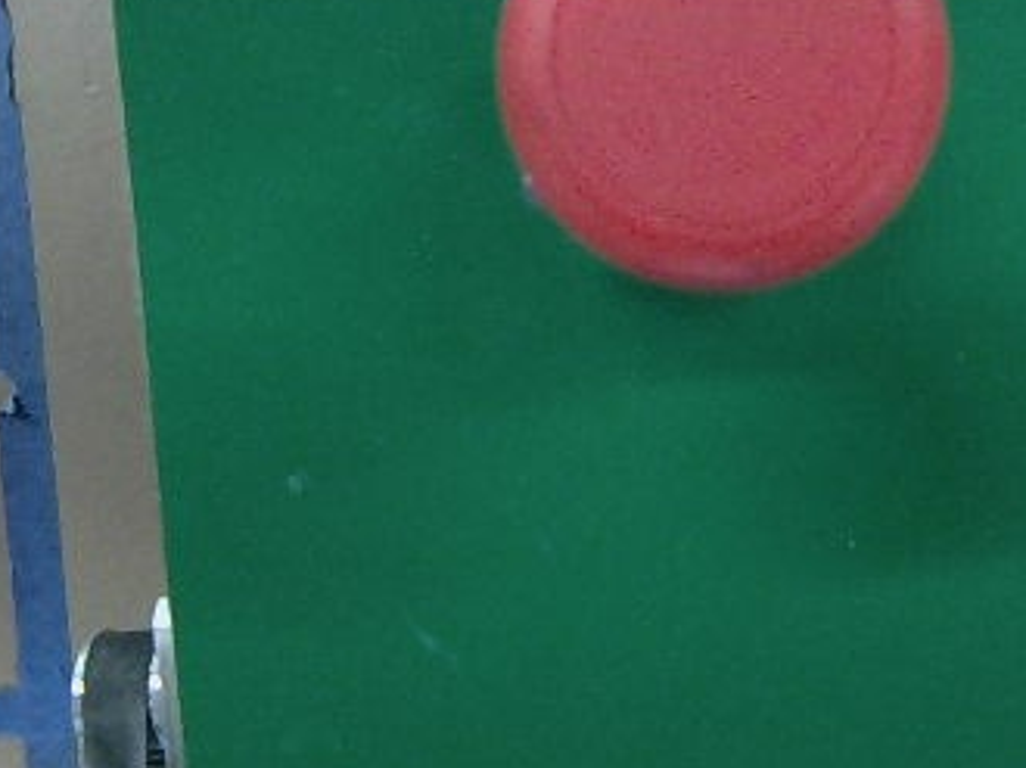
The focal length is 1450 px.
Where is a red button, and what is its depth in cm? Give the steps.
Position in the image: (722, 38)
Endpoints: (502, 62), (946, 62)
Apparent span = 946 - 502 = 444 px
Physical span ≈ 5.1 cm
Distance = focal length * physical span / apparent span = 1450 * 5.1 / 444 = 16.7 cm
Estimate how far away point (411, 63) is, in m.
0.190
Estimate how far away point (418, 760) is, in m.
0.198
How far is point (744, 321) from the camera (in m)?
0.194
